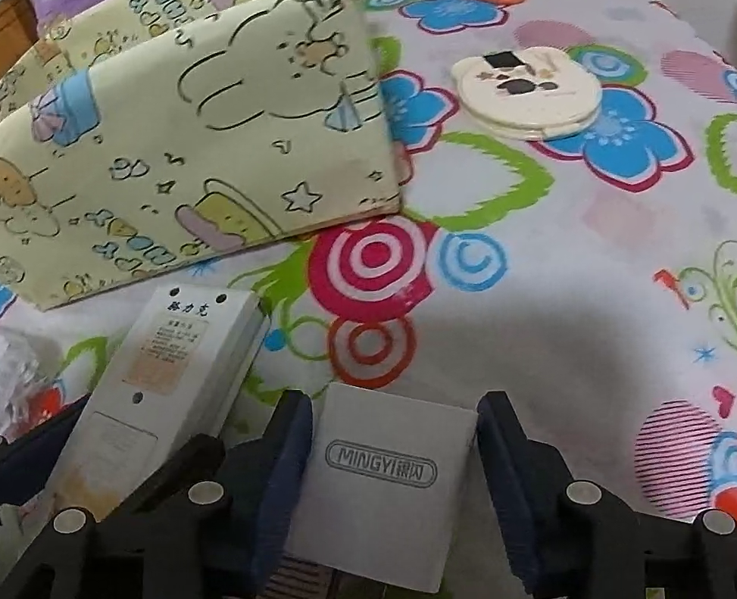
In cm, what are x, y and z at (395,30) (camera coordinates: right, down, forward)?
(1.7, -18.7, 28.6)

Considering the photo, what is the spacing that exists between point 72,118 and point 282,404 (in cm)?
11.1

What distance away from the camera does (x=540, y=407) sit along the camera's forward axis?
0.131 meters

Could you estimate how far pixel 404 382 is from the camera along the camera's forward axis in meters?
0.147

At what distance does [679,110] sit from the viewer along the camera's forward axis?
0.190 meters

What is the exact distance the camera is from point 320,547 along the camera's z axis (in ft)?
0.329

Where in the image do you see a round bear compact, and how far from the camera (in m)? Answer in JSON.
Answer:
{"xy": [526, 92], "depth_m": 0.204}

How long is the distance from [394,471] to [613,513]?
0.055 meters

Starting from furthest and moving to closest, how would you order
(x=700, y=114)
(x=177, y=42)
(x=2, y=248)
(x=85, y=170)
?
(x=700, y=114)
(x=2, y=248)
(x=85, y=170)
(x=177, y=42)

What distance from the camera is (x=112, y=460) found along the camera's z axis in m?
0.121

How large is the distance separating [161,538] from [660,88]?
11.20 inches

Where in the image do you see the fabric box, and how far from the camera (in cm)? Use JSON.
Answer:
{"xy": [184, 146], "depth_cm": 13.8}

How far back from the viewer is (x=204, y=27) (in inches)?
4.28

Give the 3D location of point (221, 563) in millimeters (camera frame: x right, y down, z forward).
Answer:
(-24, 42, 64)

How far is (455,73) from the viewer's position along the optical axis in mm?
227

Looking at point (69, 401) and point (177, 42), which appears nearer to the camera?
point (177, 42)

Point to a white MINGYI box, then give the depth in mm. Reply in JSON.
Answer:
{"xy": [384, 478], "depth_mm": 106}

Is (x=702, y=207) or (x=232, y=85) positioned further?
(x=702, y=207)

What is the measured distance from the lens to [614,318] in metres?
0.141

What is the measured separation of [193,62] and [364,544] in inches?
5.34

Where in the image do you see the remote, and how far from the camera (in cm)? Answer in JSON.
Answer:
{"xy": [169, 372], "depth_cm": 14.0}
